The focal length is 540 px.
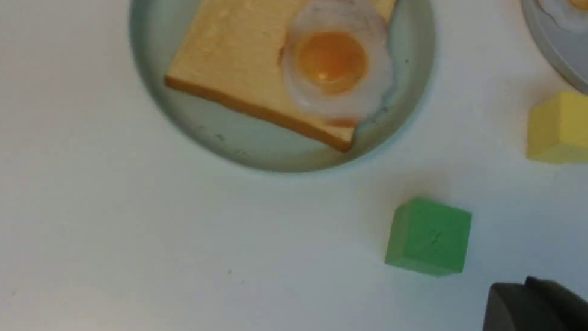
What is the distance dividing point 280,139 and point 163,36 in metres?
0.094

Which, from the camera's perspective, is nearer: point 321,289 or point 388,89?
point 321,289

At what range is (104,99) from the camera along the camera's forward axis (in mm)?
321

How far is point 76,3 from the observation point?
0.337 m

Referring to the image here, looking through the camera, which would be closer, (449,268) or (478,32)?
(449,268)

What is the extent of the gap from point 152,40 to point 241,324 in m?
0.174

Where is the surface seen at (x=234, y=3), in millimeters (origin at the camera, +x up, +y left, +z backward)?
(96, 35, -327)

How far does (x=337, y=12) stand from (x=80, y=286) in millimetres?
212

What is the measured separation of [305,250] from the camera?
1.021ft

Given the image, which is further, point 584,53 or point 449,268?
point 584,53

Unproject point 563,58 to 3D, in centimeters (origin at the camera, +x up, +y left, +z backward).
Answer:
(7.0, -17.6, -35.4)

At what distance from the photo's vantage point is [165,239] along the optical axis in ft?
0.993

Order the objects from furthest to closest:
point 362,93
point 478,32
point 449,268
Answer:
point 478,32 > point 362,93 > point 449,268

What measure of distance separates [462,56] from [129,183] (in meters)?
0.227

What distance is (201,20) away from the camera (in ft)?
1.055

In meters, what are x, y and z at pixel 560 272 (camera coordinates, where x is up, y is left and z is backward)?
(-0.066, -0.164, -0.328)

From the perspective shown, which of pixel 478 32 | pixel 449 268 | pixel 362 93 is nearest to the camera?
pixel 449 268

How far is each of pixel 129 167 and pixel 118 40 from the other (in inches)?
3.14

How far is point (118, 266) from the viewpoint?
0.969 ft

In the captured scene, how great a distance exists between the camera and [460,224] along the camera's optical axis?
292 millimetres

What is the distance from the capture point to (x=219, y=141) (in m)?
0.318

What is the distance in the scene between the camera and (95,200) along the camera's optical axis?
30.4 cm

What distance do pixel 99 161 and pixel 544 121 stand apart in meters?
0.267
